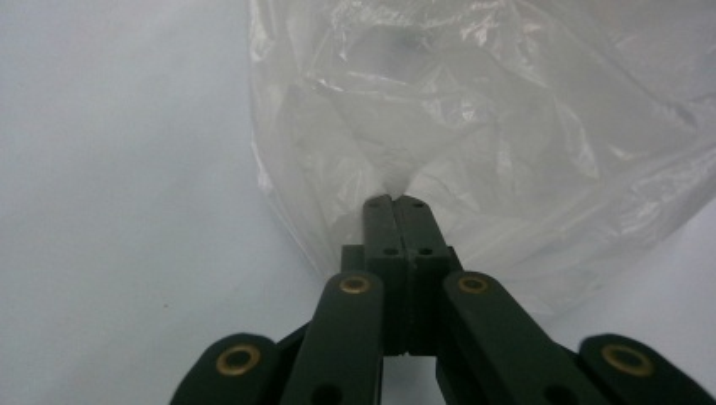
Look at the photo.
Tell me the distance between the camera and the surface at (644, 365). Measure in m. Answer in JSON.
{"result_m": 0.054}
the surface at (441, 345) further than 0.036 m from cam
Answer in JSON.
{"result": true}
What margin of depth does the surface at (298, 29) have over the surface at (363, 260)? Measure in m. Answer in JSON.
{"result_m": 0.080}
